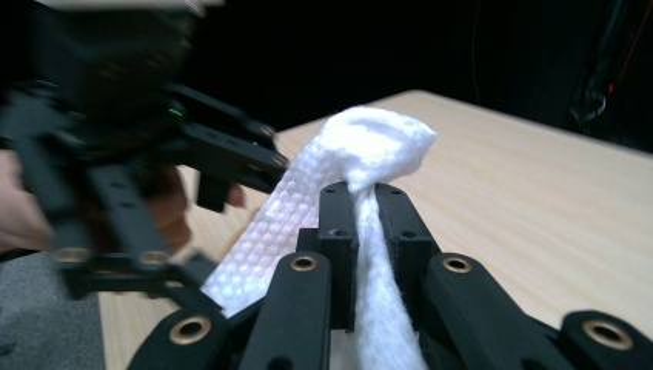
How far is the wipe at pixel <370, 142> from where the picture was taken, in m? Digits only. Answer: 0.114
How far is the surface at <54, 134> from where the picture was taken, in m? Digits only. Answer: 0.123
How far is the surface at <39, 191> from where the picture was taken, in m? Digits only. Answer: 0.108
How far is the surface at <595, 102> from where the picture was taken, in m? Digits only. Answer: 1.506
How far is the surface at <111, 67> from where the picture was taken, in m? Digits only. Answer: 0.125
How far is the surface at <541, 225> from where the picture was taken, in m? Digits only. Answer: 0.324
